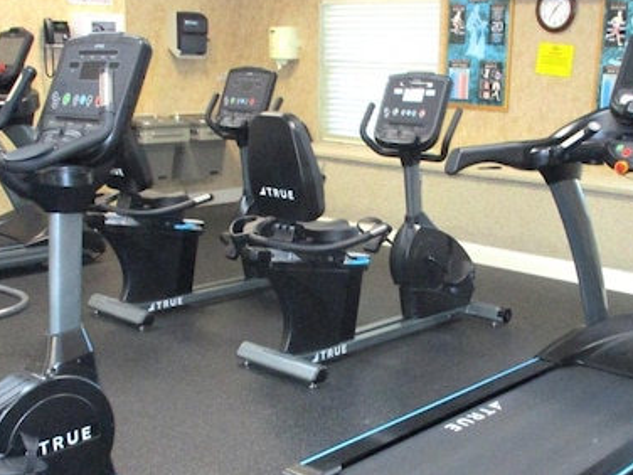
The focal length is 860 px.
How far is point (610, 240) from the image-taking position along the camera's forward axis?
553 cm

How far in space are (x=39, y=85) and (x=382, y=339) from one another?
390 centimetres

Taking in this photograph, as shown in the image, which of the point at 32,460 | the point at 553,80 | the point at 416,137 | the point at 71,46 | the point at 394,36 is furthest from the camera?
the point at 394,36

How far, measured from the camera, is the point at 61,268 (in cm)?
276

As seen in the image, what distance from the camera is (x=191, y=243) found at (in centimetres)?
501

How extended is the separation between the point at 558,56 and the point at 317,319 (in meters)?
2.84

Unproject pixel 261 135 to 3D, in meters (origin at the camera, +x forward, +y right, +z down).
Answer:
(4.02, -0.25, -0.47)

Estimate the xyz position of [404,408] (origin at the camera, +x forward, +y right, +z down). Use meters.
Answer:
(3.68, 0.38, 0.73)

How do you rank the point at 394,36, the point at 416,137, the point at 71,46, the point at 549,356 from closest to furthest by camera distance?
the point at 71,46 < the point at 549,356 < the point at 416,137 < the point at 394,36

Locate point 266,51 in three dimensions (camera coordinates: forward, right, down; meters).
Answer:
(7.94, -0.44, -1.68)

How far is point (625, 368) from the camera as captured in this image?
3.58m

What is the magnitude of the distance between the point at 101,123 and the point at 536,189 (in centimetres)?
380

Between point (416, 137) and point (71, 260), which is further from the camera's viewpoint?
point (416, 137)

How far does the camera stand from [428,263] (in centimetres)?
458

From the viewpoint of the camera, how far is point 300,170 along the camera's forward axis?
3.88m

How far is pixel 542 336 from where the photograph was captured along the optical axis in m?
4.64

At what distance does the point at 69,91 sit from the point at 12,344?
6.27ft

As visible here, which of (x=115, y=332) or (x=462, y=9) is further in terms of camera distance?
(x=462, y=9)

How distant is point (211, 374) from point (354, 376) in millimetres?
671

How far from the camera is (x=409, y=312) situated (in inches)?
185

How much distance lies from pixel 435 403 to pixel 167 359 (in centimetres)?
151

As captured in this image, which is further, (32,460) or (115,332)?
(115,332)

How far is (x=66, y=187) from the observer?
273cm
